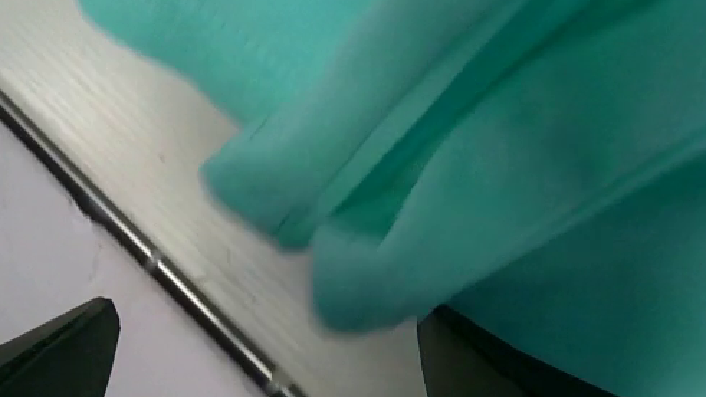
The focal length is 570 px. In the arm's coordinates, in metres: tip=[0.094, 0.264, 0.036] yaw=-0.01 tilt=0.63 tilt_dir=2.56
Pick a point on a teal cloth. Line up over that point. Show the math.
Teal cloth: pixel (486, 92)
Spot straight below the gripper: (317, 264)
Gap right in the picture ~ 0.041 m
Gap up in the picture ~ 0.060 m
Picture right, in the arm's axes = (cos(yaw), sin(yaw)) = (cos(-0.01), sin(-0.01)) = (1.000, -0.010)
Picture up, in the arm's axes = (-sin(yaw), cos(yaw)) = (0.010, 1.000)
Move = gap right * picture right + gap up * picture up = 0.041 * (1.000, -0.010) + 0.060 * (0.010, 1.000) = (0.042, 0.060) m
Goal = tip + move = (0.094, 0.264) + (0.042, 0.060) = (0.136, 0.324) m
Length of the move = sqrt(0.042**2 + 0.060**2) = 0.073 m
Lined up to begin with (within 0.02 m)? 0.073 >= 0.02, so no
